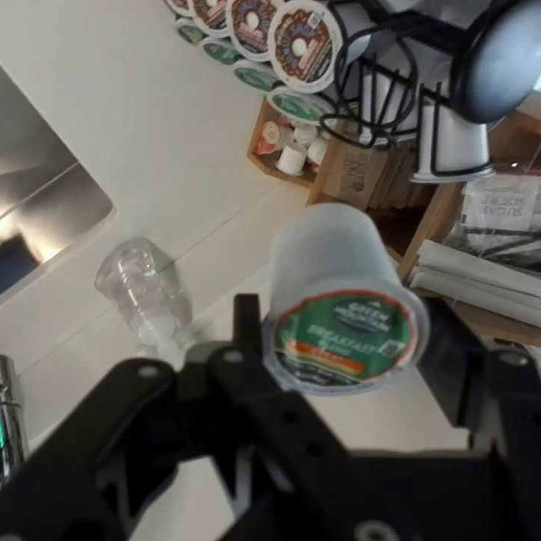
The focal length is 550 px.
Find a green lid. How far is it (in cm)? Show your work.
Pixel: (346, 338)
Endpoints: (275, 360), (414, 315)
Size in the image = sqrt((414 - 275)^2 + (360 - 315)^2) = 146 px
Physical size: about 3.9 cm
Distance = focal length * physical size / size in the image = 550 * 3.9 / 146 = 14.7 cm
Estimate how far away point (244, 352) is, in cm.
12.5
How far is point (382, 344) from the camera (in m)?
0.147
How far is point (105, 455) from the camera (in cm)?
9.2
